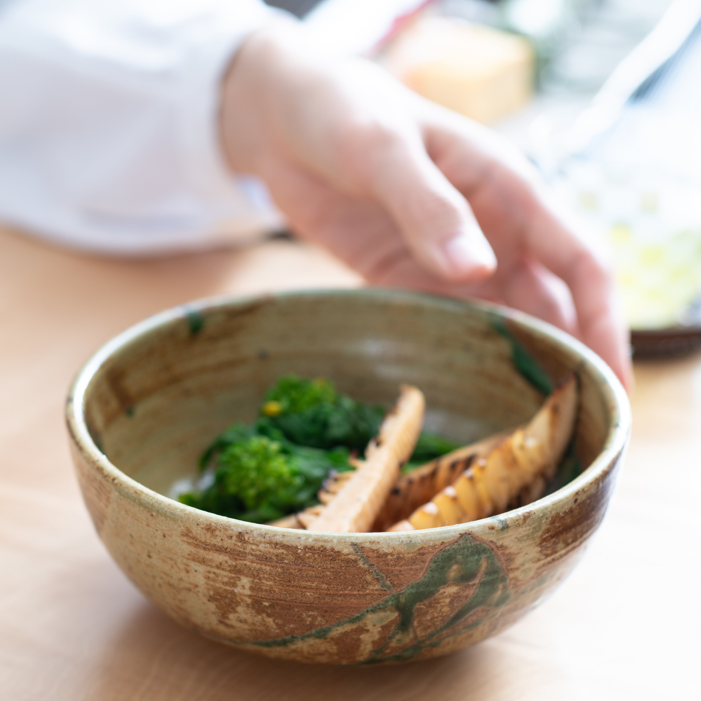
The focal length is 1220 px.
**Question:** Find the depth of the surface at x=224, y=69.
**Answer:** 52.8 cm

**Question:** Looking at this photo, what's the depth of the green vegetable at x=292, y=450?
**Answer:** 36.9 cm

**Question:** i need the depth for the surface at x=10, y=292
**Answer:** 51.7 cm

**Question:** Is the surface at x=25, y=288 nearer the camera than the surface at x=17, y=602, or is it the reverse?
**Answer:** the surface at x=17, y=602

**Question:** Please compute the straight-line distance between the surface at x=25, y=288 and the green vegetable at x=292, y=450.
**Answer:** 20.3 cm

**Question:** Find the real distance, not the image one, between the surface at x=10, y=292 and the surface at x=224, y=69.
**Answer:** 13.2 cm

